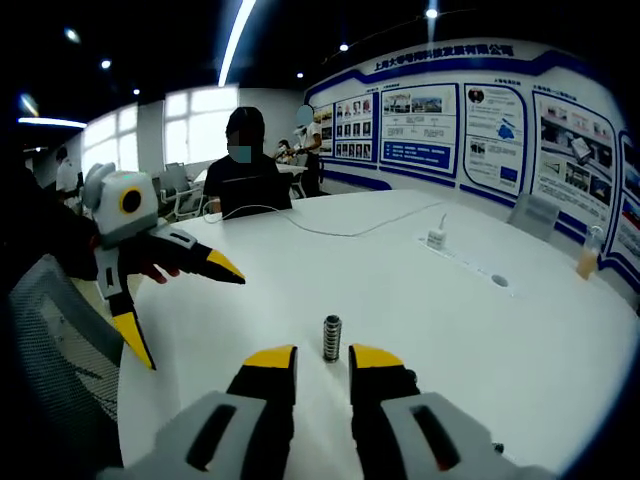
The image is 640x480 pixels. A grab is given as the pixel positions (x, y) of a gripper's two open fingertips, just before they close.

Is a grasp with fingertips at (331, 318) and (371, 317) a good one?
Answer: No

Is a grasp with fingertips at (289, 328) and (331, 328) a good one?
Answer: No

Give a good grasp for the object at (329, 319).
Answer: [[304, 339], [358, 341]]

